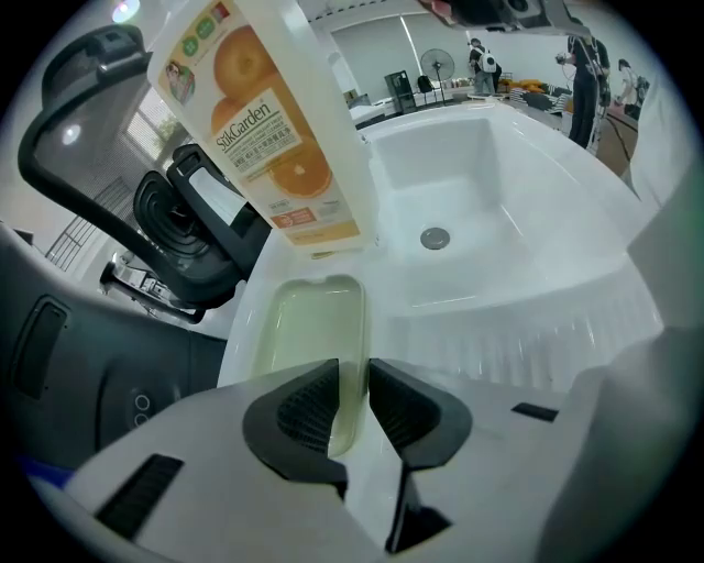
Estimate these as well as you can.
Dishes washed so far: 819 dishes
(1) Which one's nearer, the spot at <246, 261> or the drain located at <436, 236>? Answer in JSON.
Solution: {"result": "drain located at <436, 236>"}
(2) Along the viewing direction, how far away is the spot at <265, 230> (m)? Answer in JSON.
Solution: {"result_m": 0.468}
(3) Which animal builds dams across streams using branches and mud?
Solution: The beaver
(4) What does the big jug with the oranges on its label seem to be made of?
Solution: Translucent plastic
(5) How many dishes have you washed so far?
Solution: 819 dishes
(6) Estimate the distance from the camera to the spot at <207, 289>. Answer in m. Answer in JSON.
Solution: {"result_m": 0.367}
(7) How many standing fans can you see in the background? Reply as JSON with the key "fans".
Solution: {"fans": 1}
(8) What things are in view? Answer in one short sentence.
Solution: I can see a white sink, a SukGarden bottle, a pale green tray, a black mesh chair, a fan, some people and my gripper's dark jaws.
